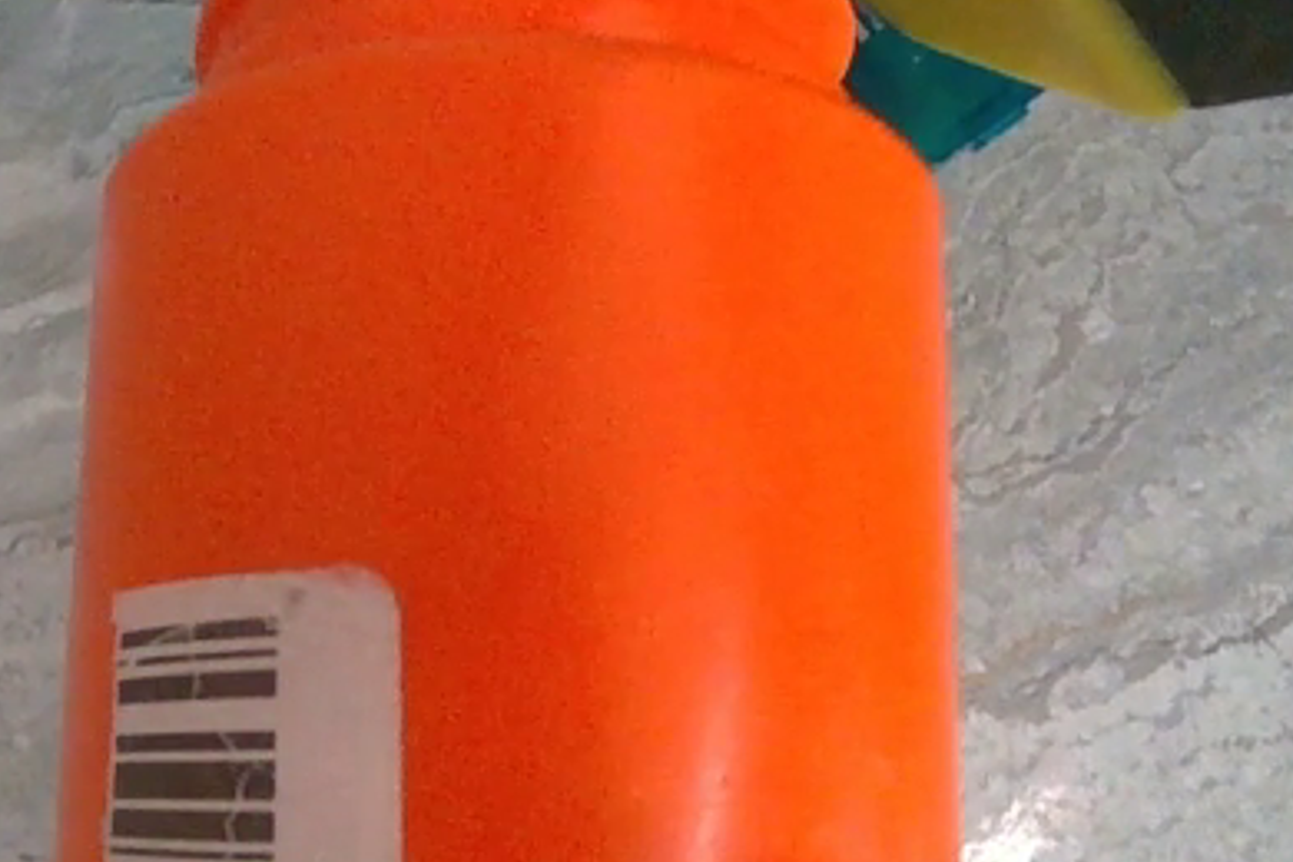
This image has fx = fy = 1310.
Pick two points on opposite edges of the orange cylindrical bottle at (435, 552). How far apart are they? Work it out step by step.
True span ≈ 4.8 cm
Edge pixels: (81, 552), (949, 552)
Span in the image = 949 - 81 = 868 px
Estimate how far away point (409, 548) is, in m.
0.060
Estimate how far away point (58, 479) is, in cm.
13.7
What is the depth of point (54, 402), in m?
0.139
